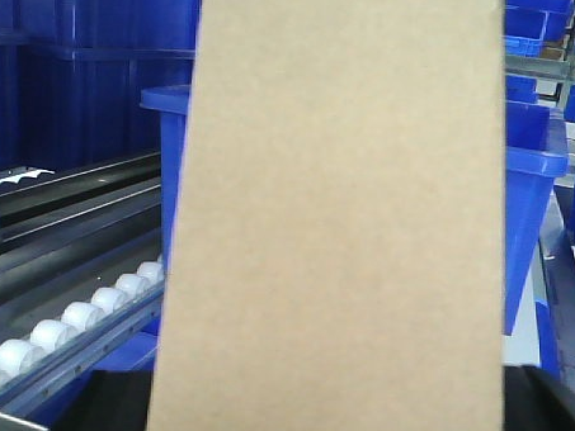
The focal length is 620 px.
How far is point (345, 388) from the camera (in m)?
0.08
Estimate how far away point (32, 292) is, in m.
0.56
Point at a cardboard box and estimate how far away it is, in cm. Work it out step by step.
Location: (331, 209)
Endpoints: (171, 258), (503, 259)
Size in pixels = sqrt((503 - 171)**2 + (259 - 258)**2) = 332 px
Physical size ~ 4.5 cm
Depth = focal length * physical size / size in pixels = 620 * 4.5 / 332 = 8.4 cm
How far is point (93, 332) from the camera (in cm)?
51.4
